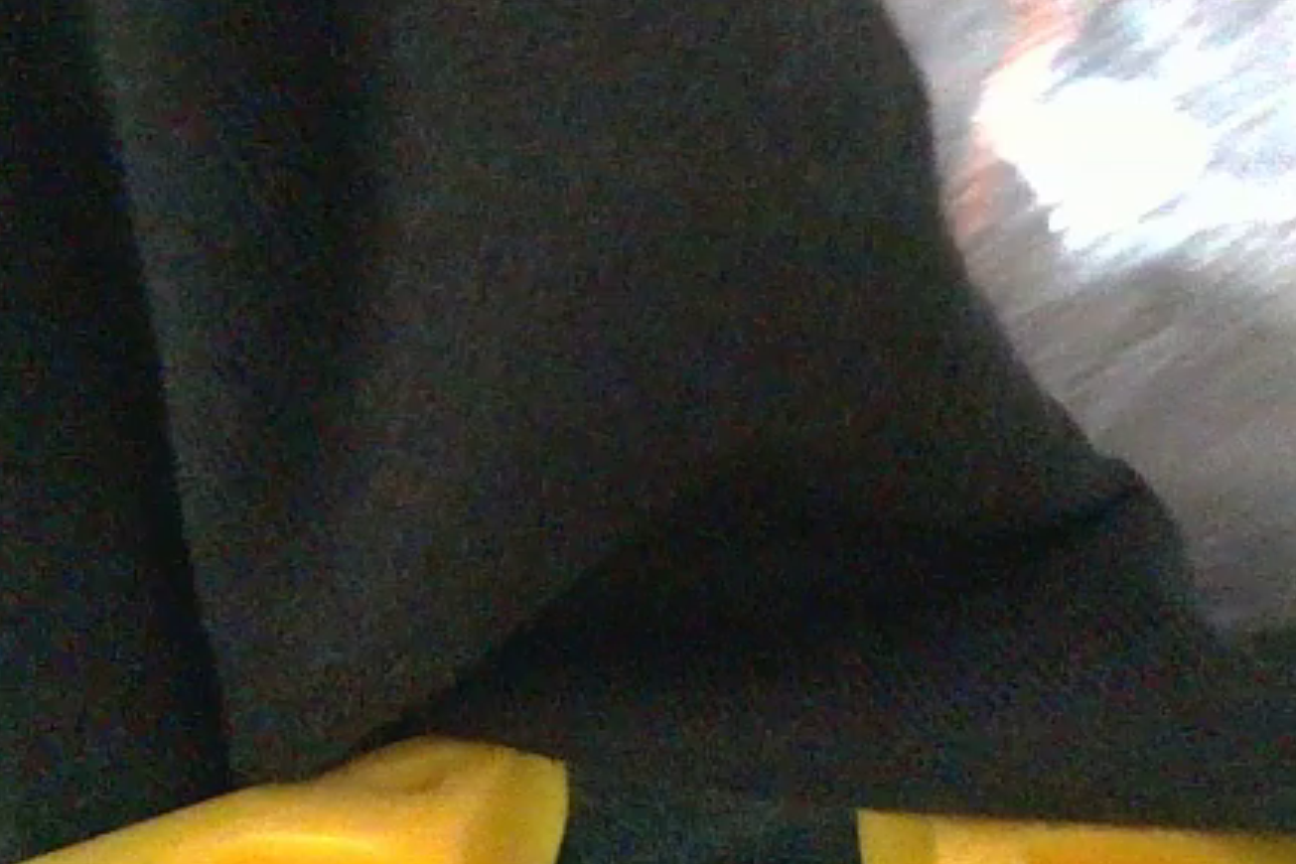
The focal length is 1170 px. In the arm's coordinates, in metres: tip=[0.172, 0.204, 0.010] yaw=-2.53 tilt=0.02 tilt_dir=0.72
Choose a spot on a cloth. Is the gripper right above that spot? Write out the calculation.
Cloth: pixel (347, 272)
Spot straight below the gripper: (699, 759)
Offset right in the picture ≈ -0.022 m
Offset up in the picture ≈ 0.044 m
Picture right, in the arm's axes = (cos(yaw), sin(yaw)) = (cos(-2.53), sin(-2.53)) = (-0.819, -0.574)
Picture up, in the arm's axes = (-sin(yaw), cos(yaw)) = (0.574, -0.819)
Move = offset right · picture right + offset up · picture up = -0.022 · (-0.819, -0.574) + 0.044 · (0.574, -0.819) = (0.043, -0.023) m
Goal = tip + move = (0.172, 0.204) + (0.043, -0.023) = (0.215, 0.181) m
Distance to move = √(0.043² + (-0.023)²) = 0.049 m
Lined up (within 0.02 m)? 0.049 ≥ 0.02, so no
